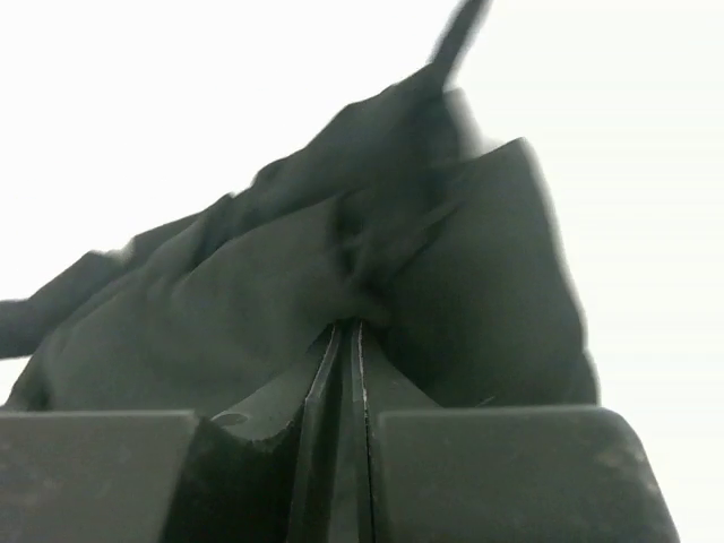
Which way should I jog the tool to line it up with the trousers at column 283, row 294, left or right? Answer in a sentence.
With the gripper as reference, the trousers at column 283, row 294 sits to the left.
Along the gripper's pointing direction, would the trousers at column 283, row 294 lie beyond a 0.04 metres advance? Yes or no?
No
